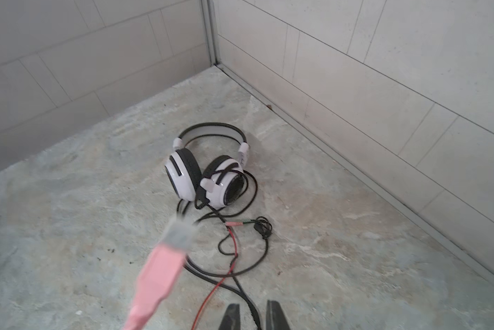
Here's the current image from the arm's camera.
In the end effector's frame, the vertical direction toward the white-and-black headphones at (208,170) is down.
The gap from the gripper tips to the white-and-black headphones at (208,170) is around 357 mm.
